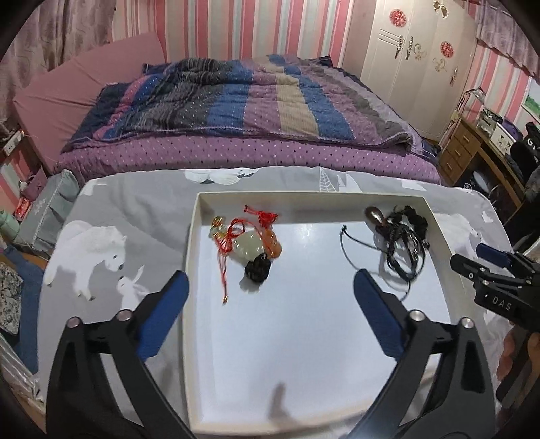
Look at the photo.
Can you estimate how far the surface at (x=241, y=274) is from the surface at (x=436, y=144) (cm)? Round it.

around 327 centimeters

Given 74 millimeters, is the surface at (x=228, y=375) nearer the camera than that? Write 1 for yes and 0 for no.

0

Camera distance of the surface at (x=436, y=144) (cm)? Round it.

around 213 centimeters

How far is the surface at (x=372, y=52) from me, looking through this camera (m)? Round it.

around 1.39 meters

